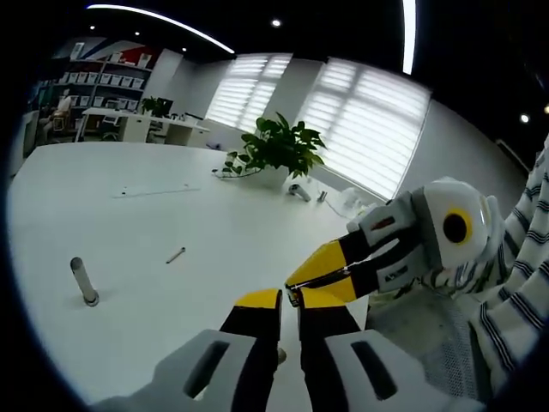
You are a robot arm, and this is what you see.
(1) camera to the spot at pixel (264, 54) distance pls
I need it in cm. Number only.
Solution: 273
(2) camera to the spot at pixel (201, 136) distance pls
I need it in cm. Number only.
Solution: 281
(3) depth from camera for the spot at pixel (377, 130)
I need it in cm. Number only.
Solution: 205
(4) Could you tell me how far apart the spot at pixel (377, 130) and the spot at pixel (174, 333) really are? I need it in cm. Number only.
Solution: 263
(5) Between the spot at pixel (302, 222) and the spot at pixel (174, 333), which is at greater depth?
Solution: spot at pixel (302, 222)
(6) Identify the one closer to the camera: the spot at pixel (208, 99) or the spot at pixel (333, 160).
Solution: spot at pixel (333, 160)
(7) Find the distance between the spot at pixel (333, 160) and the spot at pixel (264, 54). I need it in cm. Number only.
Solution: 280
